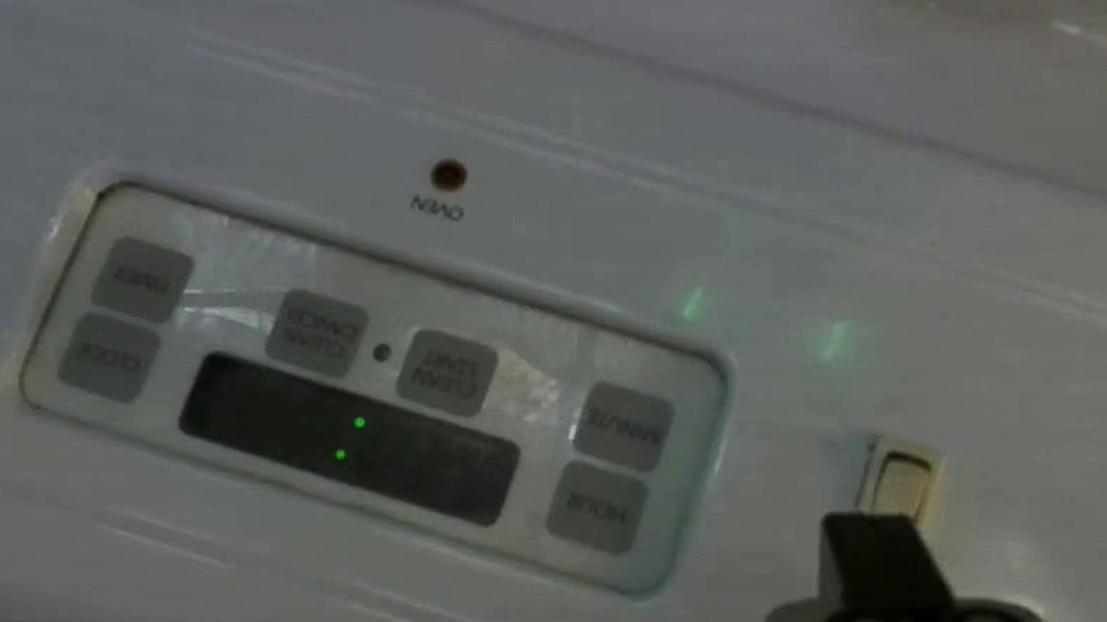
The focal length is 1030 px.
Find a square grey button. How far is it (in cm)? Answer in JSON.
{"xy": [600, 496], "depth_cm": 21.6}
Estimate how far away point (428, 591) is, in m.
0.211
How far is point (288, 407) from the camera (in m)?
0.218
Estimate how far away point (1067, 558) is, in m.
0.214
